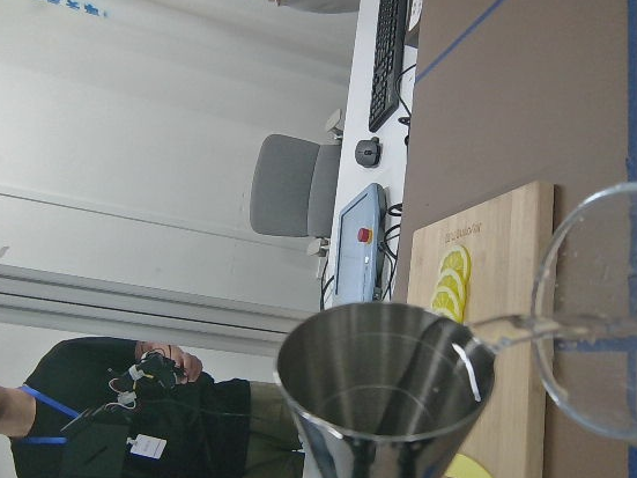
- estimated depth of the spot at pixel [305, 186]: 2.3 meters
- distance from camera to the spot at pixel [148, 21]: 2.4 meters
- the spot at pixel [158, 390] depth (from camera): 1.6 meters
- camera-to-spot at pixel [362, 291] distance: 1.1 meters
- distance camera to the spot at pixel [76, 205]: 2.5 meters
